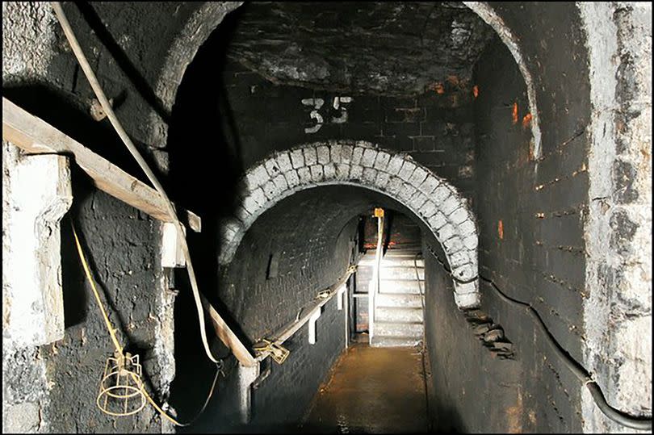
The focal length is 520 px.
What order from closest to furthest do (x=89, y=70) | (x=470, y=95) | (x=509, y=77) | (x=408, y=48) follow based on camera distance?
1. (x=89, y=70)
2. (x=509, y=77)
3. (x=408, y=48)
4. (x=470, y=95)

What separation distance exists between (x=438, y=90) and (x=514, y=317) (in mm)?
2216

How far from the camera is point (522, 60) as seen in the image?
8.52 feet

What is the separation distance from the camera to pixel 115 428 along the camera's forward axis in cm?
215

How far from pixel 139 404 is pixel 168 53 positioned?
162 centimetres

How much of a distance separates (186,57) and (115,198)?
0.82m

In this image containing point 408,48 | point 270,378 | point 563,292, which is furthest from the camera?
point 270,378

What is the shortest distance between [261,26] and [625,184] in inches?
108

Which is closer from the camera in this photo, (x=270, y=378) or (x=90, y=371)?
(x=90, y=371)

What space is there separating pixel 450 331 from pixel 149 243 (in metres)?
3.79

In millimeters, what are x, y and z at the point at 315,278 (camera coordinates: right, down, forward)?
(-176, 913, 7828)

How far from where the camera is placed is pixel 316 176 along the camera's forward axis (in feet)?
14.9

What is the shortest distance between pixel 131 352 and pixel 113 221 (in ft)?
1.94

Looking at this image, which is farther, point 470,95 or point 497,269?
point 470,95

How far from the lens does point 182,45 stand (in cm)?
250

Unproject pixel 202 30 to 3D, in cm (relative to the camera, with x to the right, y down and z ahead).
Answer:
(-61, -92, 255)

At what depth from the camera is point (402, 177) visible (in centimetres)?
457

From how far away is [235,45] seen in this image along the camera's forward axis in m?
4.06

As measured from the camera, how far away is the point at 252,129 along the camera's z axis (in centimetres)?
457

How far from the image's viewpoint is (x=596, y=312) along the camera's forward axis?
1788 mm

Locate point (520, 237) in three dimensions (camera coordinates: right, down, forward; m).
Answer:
(1.18, 0.12, 3.17)

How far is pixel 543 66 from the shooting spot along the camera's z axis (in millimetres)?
2350

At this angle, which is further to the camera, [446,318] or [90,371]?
[446,318]
